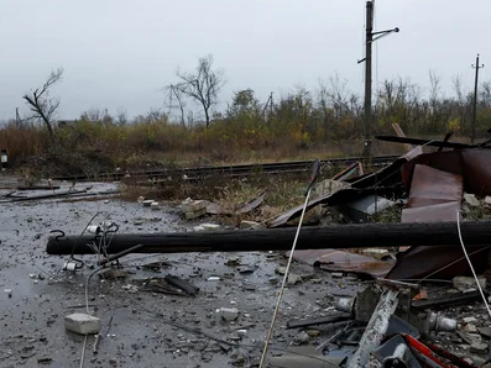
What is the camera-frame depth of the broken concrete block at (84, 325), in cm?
434.0
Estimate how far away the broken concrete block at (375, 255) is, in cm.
660.2
